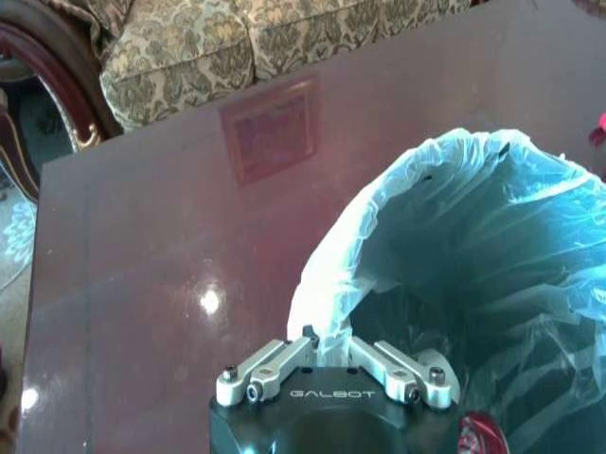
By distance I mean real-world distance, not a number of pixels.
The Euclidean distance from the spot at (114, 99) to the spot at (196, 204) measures 67 cm.
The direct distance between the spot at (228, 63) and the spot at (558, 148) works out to 100 cm.
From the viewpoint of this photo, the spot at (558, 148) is 66 cm away.
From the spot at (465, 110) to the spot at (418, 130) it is 14 cm.
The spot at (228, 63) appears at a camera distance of 112 cm.
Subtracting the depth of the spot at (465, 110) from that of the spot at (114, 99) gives 31 cm.
